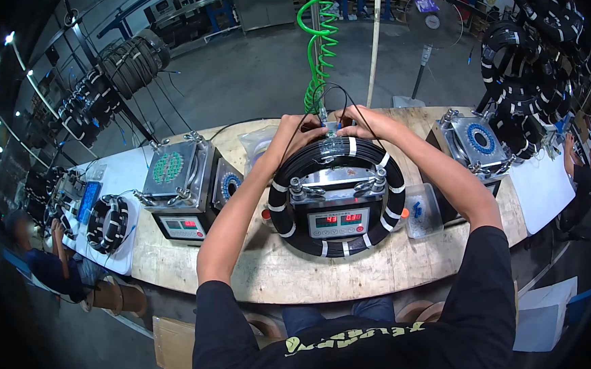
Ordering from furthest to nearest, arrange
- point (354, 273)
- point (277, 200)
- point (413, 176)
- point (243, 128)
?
point (243, 128), point (413, 176), point (354, 273), point (277, 200)

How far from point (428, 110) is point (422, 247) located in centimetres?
64.7

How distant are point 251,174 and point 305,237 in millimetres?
225

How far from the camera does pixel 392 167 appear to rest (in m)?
0.41

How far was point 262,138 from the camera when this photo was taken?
0.66 m

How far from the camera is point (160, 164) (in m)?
0.51

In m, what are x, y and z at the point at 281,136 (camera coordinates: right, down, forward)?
(-0.028, -0.096, 0.409)

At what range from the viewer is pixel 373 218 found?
19.93 inches

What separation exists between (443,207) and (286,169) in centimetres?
49.3

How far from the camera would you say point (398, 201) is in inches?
17.13

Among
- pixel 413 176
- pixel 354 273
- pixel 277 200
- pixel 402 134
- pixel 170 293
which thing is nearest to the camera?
pixel 402 134

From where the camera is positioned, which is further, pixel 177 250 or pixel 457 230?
pixel 177 250

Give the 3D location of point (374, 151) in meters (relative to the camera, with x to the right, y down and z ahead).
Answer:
(0.157, -0.064, 0.392)

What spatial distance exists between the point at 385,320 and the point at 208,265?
21.96 inches

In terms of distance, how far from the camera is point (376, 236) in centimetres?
48.0

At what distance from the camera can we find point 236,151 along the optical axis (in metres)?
0.84

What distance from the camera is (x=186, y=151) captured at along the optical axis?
1.721 ft

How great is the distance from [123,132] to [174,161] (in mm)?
812

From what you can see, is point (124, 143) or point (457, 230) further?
point (124, 143)

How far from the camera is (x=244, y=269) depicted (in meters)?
0.63

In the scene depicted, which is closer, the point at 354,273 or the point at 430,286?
the point at 354,273

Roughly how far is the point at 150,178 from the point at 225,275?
1.229ft

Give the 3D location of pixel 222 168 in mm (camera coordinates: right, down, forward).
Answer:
(-231, -48, 628)
